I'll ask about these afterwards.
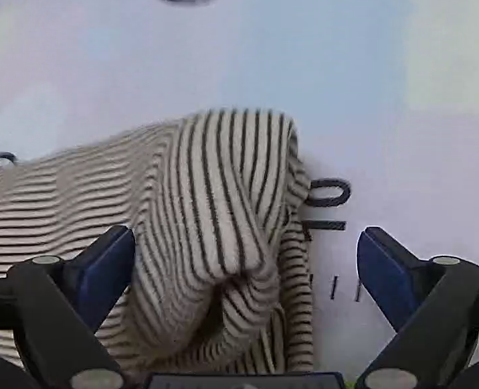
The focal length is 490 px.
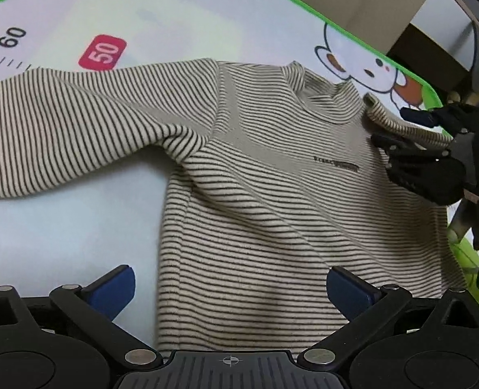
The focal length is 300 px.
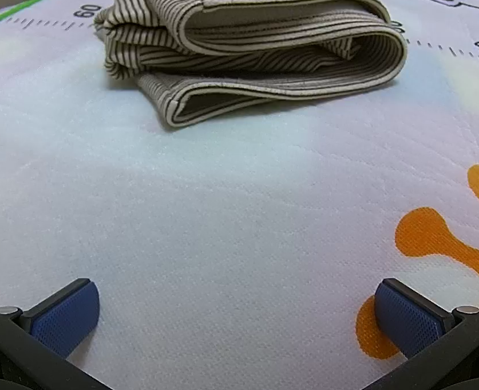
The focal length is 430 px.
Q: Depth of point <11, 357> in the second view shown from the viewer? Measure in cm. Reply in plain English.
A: 4.9 cm.
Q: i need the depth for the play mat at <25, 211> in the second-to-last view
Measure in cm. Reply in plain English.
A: About 15.4 cm from the camera.
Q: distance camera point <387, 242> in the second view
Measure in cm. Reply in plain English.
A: That's 25.7 cm.
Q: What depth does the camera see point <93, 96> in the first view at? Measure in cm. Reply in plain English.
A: Depth: 30.4 cm.
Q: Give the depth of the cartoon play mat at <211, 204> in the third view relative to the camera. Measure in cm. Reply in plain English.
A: Approximately 17.9 cm.
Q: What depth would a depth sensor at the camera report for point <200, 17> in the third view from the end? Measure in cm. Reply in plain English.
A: About 30.6 cm.
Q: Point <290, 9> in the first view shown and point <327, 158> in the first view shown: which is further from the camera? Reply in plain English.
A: Point <290, 9> in the first view shown lies farther out.
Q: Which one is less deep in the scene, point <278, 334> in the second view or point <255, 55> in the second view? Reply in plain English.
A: Closer: point <278, 334> in the second view
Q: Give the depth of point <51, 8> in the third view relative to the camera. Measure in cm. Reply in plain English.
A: Approximately 40.9 cm.
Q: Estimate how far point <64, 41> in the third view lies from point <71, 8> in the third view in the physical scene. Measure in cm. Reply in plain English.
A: Around 8.4 cm, point to point.
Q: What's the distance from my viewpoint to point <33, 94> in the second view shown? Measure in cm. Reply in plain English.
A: The camera is 17.5 cm from point <33, 94> in the second view shown.
